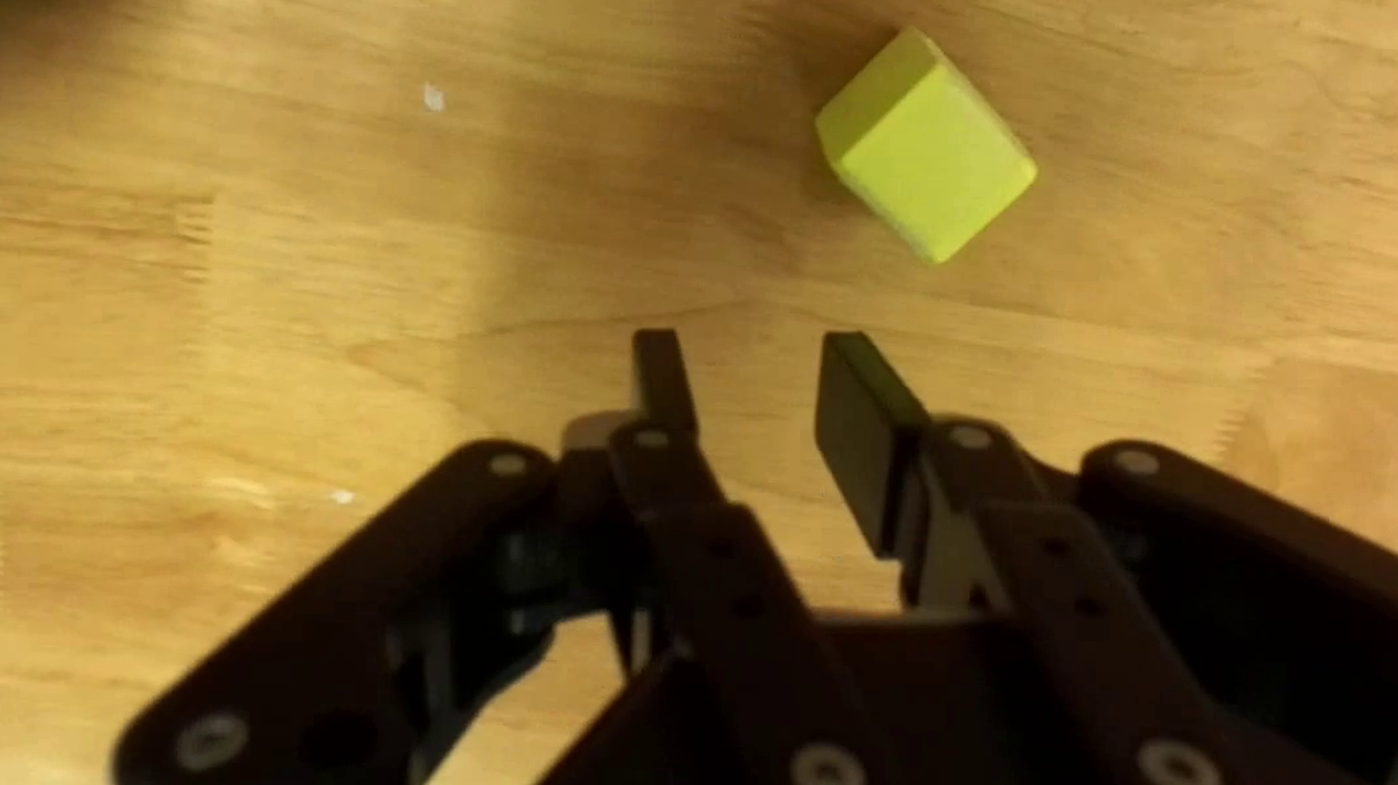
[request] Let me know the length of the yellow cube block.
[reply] From one end to the other, the yellow cube block is roughly 4.1 cm.
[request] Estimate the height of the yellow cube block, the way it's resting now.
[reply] The yellow cube block rises 3.3 cm from the table.
